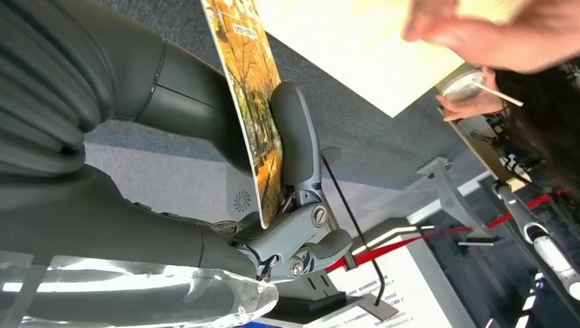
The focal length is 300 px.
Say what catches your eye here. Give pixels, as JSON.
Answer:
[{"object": "glossy printed card", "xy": [252, 102]}]

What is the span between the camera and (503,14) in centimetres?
46.2

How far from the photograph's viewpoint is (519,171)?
1711 millimetres

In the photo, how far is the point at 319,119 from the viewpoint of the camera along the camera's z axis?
1976 mm
